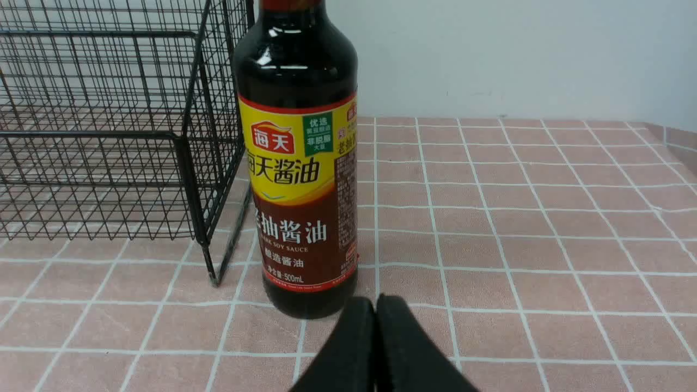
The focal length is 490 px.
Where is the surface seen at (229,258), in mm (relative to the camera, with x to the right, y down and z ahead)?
(-98, 41, 376)

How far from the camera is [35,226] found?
0.408m

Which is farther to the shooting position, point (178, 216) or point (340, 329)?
point (178, 216)

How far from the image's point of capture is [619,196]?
0.450m

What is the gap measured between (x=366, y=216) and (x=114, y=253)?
0.201m

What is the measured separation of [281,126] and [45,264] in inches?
10.17

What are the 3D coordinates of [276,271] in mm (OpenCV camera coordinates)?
(-50, 40, 300)

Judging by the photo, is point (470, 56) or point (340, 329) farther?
point (470, 56)

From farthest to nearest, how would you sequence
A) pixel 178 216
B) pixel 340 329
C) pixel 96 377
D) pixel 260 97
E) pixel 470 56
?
pixel 470 56, pixel 178 216, pixel 96 377, pixel 260 97, pixel 340 329

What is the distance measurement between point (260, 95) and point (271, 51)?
2.0 centimetres

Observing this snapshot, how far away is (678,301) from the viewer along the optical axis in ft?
1.124

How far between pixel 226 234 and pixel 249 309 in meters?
0.084

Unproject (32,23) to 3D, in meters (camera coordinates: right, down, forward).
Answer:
(-0.351, -0.196, 0.531)

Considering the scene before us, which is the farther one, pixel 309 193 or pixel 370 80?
pixel 370 80

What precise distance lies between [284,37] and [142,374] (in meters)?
0.214

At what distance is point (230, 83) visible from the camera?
1.532ft

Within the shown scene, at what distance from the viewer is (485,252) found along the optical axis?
38.4 cm

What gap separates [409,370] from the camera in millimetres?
82

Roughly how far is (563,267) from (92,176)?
1.366 feet

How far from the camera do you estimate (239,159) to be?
0.461m

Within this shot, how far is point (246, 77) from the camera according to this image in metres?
0.222

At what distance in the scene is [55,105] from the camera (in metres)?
0.587

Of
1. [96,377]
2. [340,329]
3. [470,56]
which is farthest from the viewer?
[470,56]
